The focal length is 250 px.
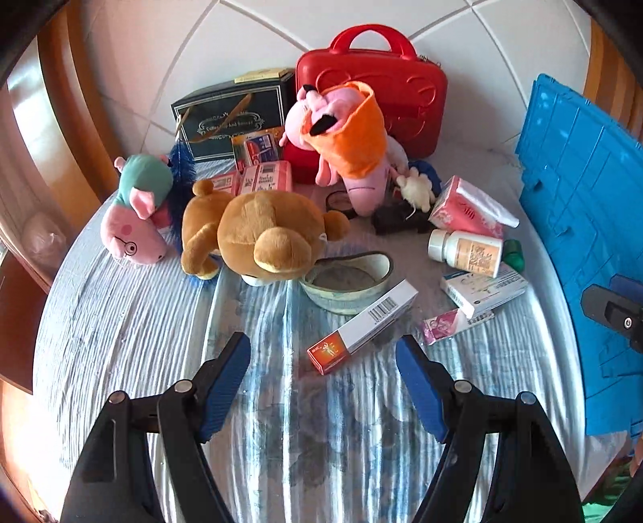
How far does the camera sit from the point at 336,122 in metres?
0.224

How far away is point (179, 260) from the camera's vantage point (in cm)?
34.9

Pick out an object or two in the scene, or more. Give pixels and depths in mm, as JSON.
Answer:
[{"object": "orange dress", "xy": [350, 137], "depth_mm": 235}, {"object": "dark gift box", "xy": [233, 113], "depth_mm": 404}, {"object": "red-and-white carton", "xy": [362, 322], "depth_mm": 242}, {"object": "white pill bottle", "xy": [466, 250], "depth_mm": 269}, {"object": "small pink sachet", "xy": [446, 324], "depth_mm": 256}, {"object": "grey-green cap", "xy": [348, 282], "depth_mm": 276}]

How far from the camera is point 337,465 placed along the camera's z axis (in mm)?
191

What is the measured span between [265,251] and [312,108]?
0.193 metres

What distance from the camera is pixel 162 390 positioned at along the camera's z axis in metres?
0.235

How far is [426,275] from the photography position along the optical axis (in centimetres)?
31.4

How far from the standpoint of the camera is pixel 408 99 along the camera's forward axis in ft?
1.162

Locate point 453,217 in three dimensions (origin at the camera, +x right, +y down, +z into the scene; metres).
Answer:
(0.180, -0.074, 0.294)

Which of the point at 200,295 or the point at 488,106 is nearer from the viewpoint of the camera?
the point at 200,295

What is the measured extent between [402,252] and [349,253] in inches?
2.98

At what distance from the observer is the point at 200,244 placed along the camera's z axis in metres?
0.235

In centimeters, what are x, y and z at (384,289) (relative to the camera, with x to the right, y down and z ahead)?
(7.1, 1.9, 26.8)

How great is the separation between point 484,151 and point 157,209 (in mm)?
817

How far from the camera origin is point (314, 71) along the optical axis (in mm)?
323

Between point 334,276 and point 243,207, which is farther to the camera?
point 334,276

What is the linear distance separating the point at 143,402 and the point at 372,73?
0.492 meters

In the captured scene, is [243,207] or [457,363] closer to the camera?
[243,207]
